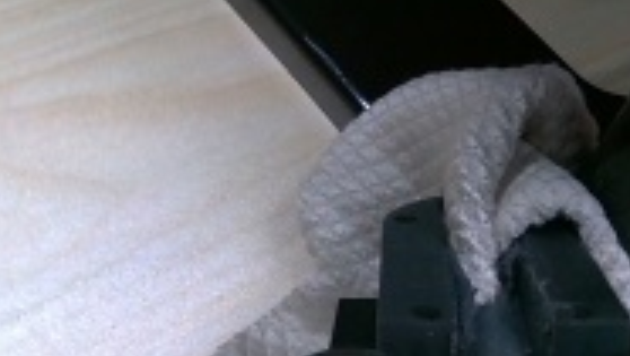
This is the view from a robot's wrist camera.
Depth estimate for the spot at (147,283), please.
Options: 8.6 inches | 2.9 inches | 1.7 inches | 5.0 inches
5.0 inches
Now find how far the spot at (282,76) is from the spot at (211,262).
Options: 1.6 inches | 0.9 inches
1.6 inches
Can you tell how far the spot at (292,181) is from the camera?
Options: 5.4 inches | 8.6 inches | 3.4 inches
5.4 inches
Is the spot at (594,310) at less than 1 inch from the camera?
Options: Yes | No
No
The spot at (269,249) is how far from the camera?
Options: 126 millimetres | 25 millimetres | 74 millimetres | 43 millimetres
126 millimetres
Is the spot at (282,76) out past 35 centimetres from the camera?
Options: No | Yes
No
